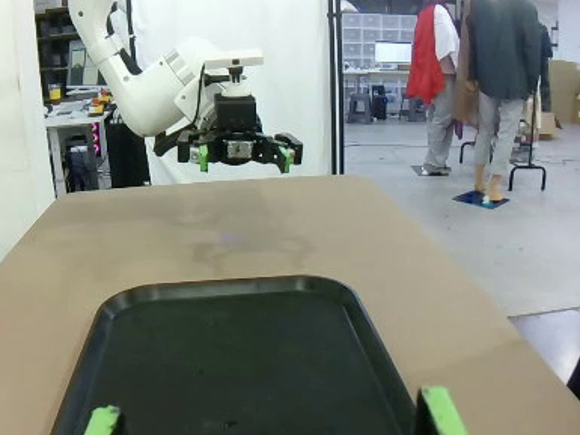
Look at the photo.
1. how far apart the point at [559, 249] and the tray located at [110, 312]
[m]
3.132 m
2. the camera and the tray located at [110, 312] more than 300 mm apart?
yep
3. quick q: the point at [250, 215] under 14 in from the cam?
nope
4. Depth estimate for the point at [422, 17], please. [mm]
4140 mm
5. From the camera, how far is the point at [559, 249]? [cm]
304.7 cm
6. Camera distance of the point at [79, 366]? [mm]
416 mm
